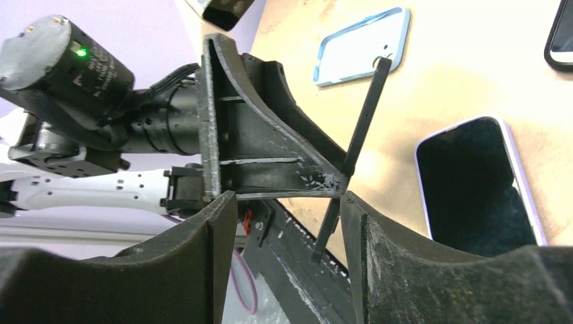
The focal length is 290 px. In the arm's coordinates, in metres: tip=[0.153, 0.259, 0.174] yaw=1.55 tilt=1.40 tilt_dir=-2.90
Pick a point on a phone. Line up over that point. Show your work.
Phone: at (482, 219)
Spot straight below the gripper: (453, 224)
Offset right in the picture ≈ 0.022 m
Offset up in the picture ≈ 0.000 m
Picture right, in the arm's axes = (cos(yaw), sin(yaw)) = (cos(1.55), sin(1.55)) = (0.021, 1.000)
Picture up, in the arm's axes = (-sin(yaw), cos(yaw)) = (-1.000, 0.021)
Move = offset right * picture right + offset up * picture up = 0.022 * (0.021, 1.000) + 0.000 * (-1.000, 0.021) = (0.000, 0.022) m
Target = tip + move = (0.153, 0.259) + (0.000, 0.022) = (0.153, 0.281) m
Length of the move = sqrt(0.000^2 + 0.022^2) = 0.022 m
Lined up before moving (within 0.02 m)? 0.022 >= 0.02, so no
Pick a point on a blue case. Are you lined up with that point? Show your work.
Blue case: at (349, 50)
Spot straight below the gripper: (453, 224)
Offset right in the picture ≈ -0.094 m
Offset up in the picture ≈ 0.246 m
Picture right, in the arm's axes = (cos(yaw), sin(yaw)) = (cos(1.55), sin(1.55)) = (0.021, 1.000)
Picture up, in the arm's axes = (-sin(yaw), cos(yaw)) = (-1.000, 0.021)
Move = offset right * picture right + offset up * picture up = -0.094 * (0.021, 1.000) + 0.246 * (-1.000, 0.021) = (-0.248, -0.089) m
Target = tip + move = (0.153, 0.259) + (-0.248, -0.089) = (-0.095, 0.170) m
Length of the move = sqrt((-0.248)^2 + (-0.089)^2) = 0.263 m
Lined up (within 0.02 m)? 0.263 >= 0.02, so no
